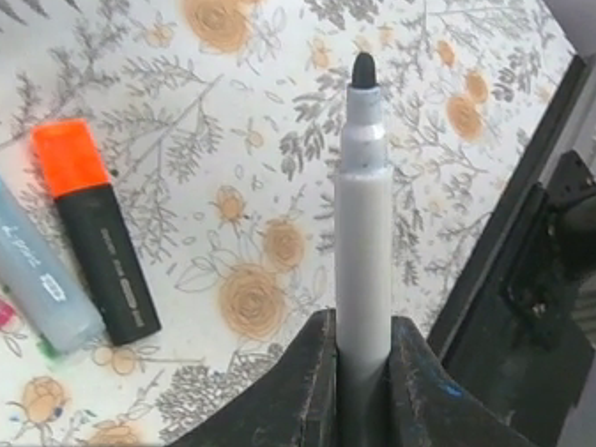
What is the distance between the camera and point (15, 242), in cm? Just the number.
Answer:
30.1
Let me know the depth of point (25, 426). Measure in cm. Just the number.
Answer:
29.4
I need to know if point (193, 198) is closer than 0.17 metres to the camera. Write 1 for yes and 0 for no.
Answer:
0
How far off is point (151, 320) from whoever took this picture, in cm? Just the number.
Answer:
32.7
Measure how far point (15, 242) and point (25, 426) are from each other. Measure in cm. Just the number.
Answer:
7.6
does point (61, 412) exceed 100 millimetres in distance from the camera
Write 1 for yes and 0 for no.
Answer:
1
